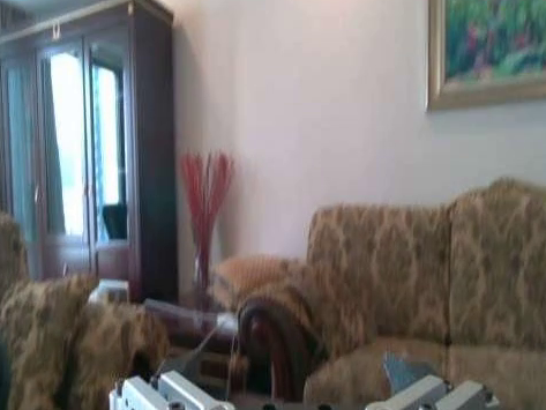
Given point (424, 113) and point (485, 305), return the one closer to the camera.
The closer one is point (485, 305).

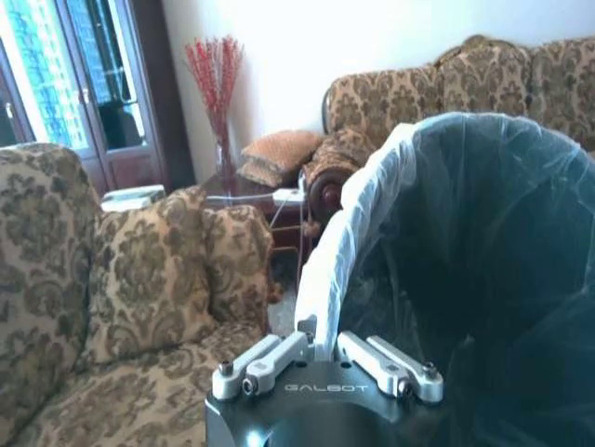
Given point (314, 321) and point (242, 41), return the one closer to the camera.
The closer one is point (314, 321).

